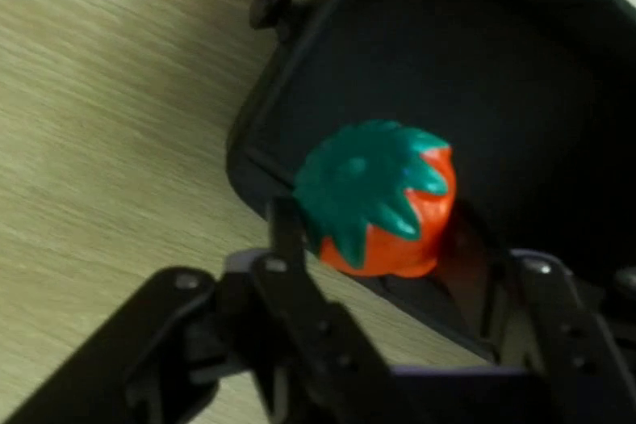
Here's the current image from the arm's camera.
Input: Can I get the width of the toy strawberry at pixel <381, 196>? (in centimetres)
Output: 4.3 cm
Input: Give me the range from the camera to the toy strawberry at pixel <381, 196>. (in centimetres)
Output: 15.2 cm
